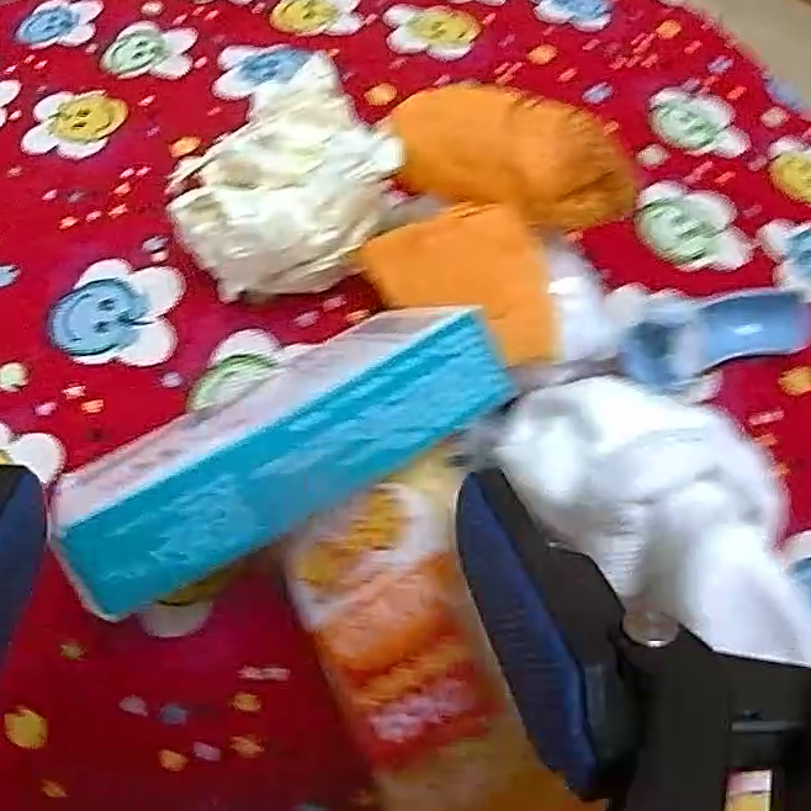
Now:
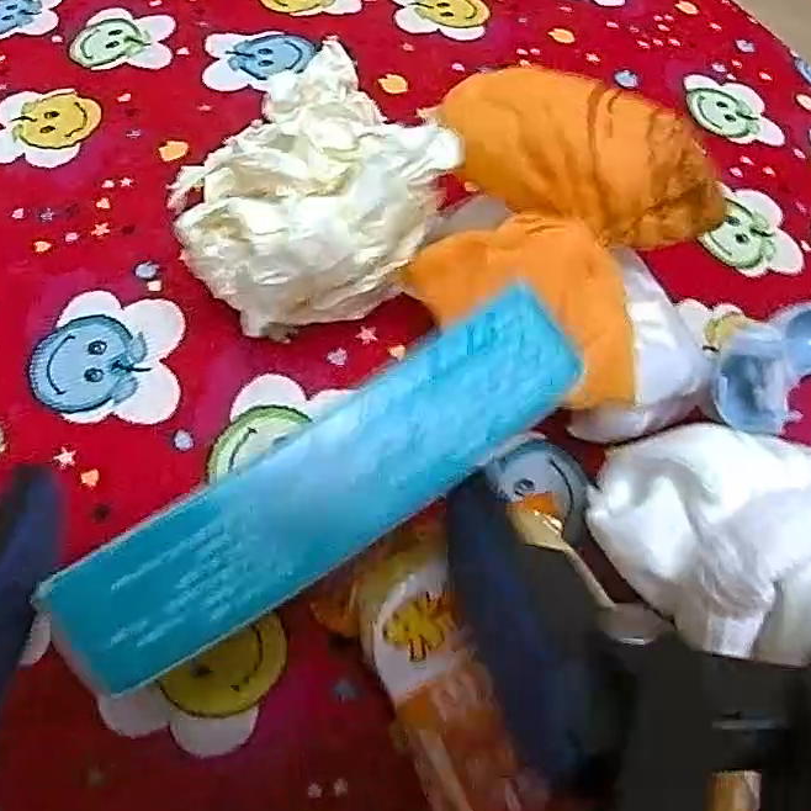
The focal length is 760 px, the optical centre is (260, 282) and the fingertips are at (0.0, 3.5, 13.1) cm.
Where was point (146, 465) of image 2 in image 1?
[139, 398]
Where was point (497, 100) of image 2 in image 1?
[433, 107]
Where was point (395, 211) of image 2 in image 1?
[346, 202]
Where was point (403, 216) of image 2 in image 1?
[353, 207]
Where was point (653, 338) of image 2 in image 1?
[571, 308]
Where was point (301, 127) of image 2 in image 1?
[278, 129]
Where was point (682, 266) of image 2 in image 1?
[616, 255]
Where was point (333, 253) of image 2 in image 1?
[289, 235]
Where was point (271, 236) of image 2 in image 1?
[241, 219]
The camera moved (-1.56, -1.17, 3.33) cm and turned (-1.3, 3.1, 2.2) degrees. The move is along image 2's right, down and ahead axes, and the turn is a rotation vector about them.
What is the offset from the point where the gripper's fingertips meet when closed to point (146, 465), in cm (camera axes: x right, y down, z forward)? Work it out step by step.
In image 1: (139, 398)
Lens distortion: small
Corrected for the turn = (139, 398) rotated by (1.3, -3.1, -2.2) degrees = (101, 387)
Disparity in y = 387 − 465 = -78 px
Pixels from centre = 387 − 282 = 105 px
Depth = (focal length × move down − pixels from centre × move ahead) ÷ disparity = (760 × (-1.17) − 105 × 3.33) ÷ (-78) = (-889.2 − 349.65) ÷ (-78) = -1238.85 ÷ (-78) = 15.9 cm
Right of the camera = (x − centre x) × depth ÷ focal length = (146 − 260) × 15.9 ÷ 760 = -2.4 cm
Down from the camera = (y − centre y) × depth ÷ focal length = (465 − 282) × 15.9 ÷ 760 = 3.8 cm
From the fingertips = (right, down, depth) − fingertips = (-2.4, 3.8, 15.9) − (0.0, 3.5, 13.1) = (-2.4, 0.3, 2.8) cm
Between the fingers? no
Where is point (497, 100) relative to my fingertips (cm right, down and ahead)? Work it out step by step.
In image 1: (433, 107)
Lens distortion: noticeable, but triangulation still works here
Corrected for the turn = (433, 107) rotated by (1.3, -3.1, -2.2) degrees = (384, 85)
Disparity in x = 384 − 497 = -113 px
Pixels from centre = 384 − 260 = 124 px
Depth = (focal length × move right − pixels from centre × move ahead) ÷ disparity = (760 × (-1.56) − 124 × 3.33) ÷ (-113) = (-1185.6 − 412.92) ÷ (-113) = -1598.52 ÷ (-113) = 14.1 cm
Right of the camera ≈ 4.7 cm
Down from the camera ≈ -3.6 cm
From the fingertips = (right, down, depth) − fingertips = (4.7, -3.6, 14.1) − (0.0, 3.5, 13.1) = (4.7, -7.1, 1.0) cm
Between the fingers? no
